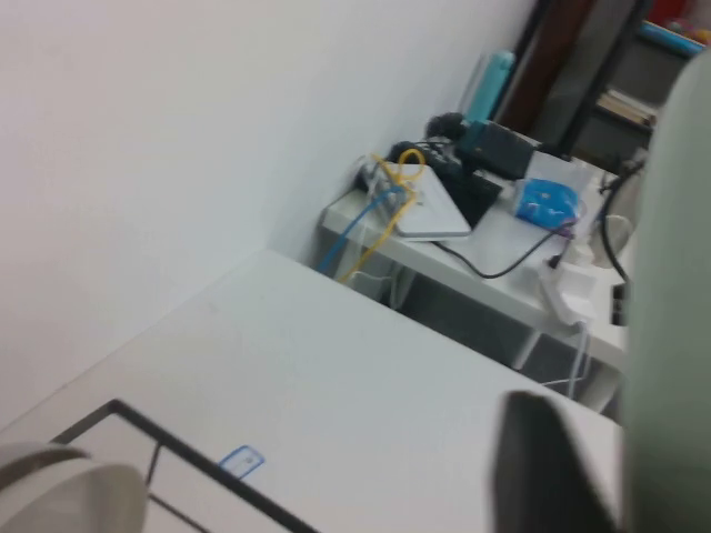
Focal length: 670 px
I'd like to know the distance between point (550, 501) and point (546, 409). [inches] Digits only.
1.0

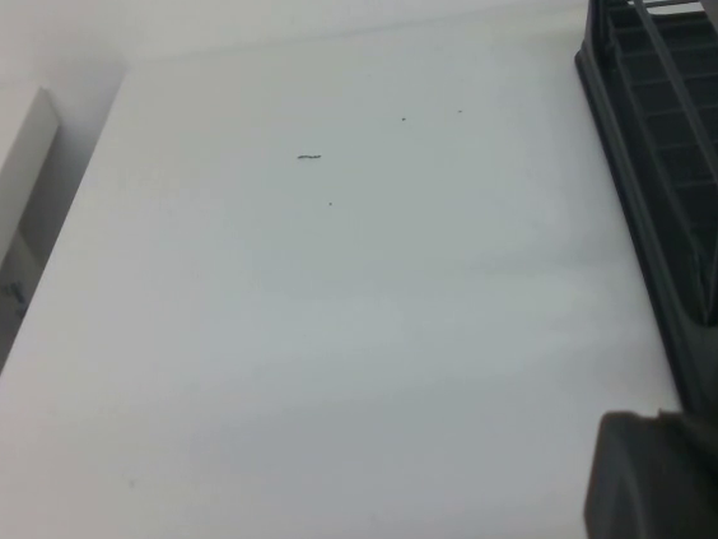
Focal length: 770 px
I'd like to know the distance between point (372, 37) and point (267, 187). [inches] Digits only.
7.1

